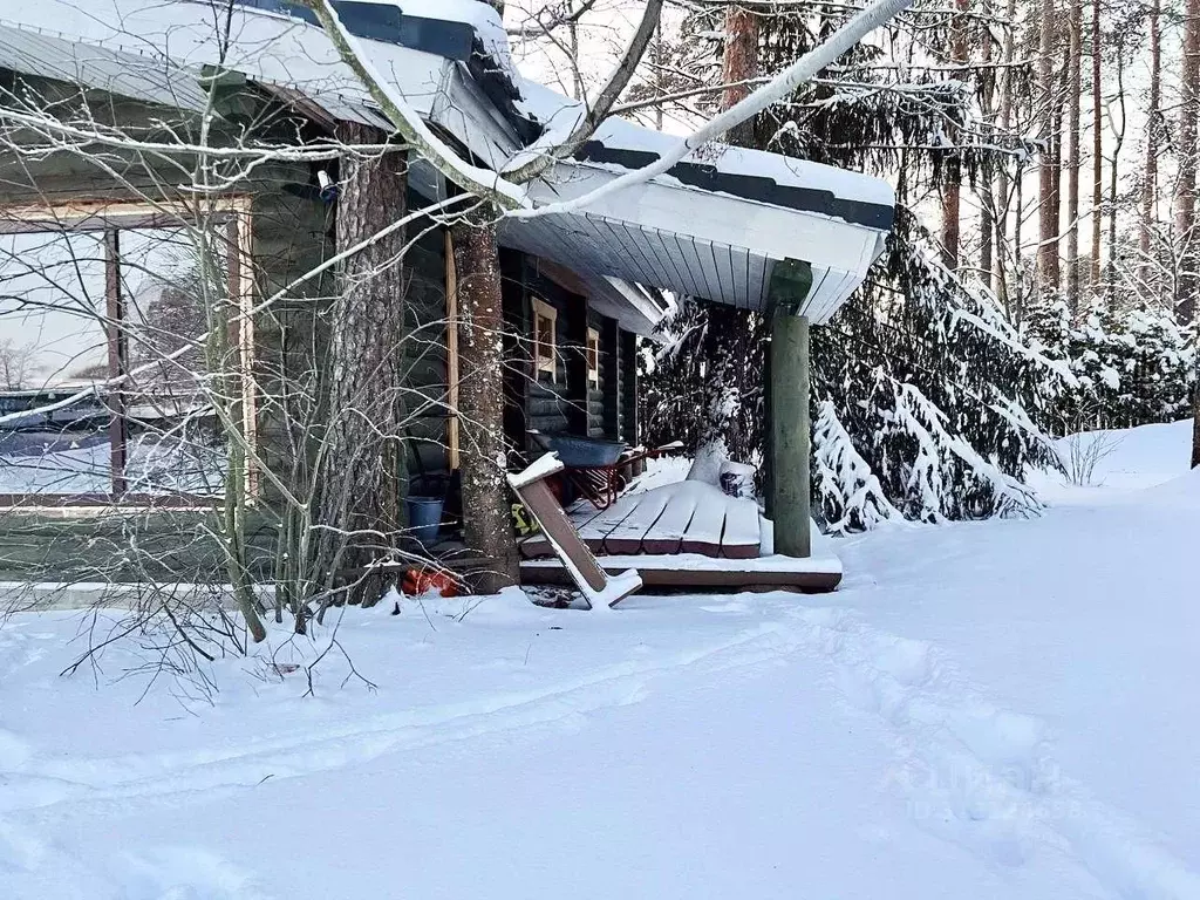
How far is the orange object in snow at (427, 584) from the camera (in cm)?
428.1
